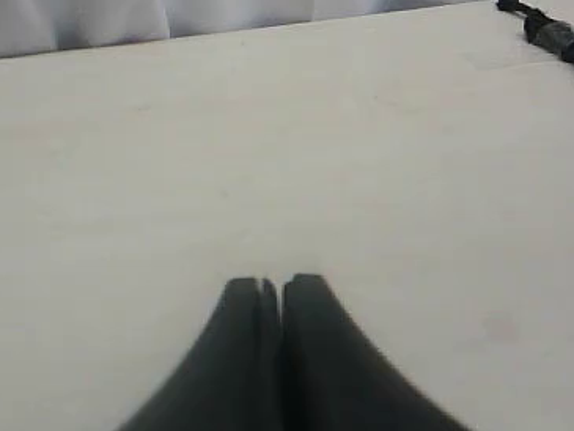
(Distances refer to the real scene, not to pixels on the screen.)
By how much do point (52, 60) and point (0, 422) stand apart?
37.5cm

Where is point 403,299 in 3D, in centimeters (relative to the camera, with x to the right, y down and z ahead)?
(5.8, 4.2, 39.4)

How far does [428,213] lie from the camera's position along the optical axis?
452 millimetres

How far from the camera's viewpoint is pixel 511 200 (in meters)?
0.459

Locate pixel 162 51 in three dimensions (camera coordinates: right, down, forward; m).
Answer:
(-0.105, -0.139, 0.645)

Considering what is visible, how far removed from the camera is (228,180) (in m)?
0.486

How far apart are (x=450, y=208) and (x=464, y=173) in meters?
0.039

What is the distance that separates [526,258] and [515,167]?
0.089 m

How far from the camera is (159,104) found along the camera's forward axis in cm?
57.1

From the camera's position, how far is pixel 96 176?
19.46 inches

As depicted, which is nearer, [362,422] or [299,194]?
[362,422]

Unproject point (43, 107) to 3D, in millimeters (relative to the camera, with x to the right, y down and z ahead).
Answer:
(-182, -81, 573)

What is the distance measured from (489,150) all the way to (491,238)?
0.302ft

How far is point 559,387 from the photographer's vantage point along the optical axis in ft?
1.141

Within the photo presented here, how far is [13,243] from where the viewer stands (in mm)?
442

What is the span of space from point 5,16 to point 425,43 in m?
0.346

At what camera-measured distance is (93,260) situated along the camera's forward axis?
42.7 cm

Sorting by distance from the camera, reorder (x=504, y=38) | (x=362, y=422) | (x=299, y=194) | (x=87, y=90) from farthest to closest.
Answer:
(x=504, y=38)
(x=87, y=90)
(x=299, y=194)
(x=362, y=422)

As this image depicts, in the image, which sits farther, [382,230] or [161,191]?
[161,191]

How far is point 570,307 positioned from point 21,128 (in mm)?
380

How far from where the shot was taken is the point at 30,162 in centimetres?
51.1

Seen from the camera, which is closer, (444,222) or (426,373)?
(426,373)

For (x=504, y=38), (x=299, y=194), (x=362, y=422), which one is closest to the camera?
(x=362, y=422)
